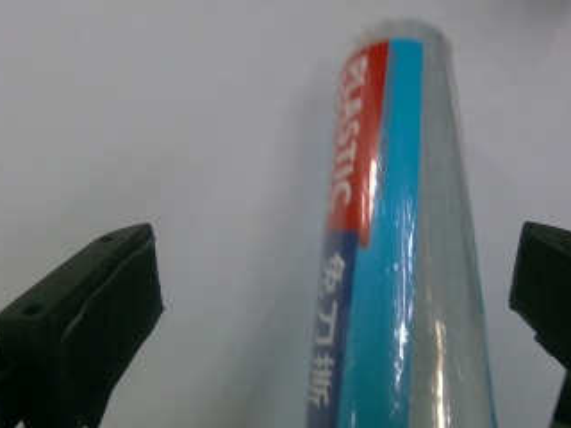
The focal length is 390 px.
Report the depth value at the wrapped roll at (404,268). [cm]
12.4 centimeters

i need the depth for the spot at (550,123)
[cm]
23.4 centimeters

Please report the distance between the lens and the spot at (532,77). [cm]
25.3 centimeters

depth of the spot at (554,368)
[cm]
16.4 centimeters

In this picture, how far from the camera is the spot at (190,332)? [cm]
16.3 centimeters

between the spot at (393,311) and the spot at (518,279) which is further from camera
the spot at (393,311)

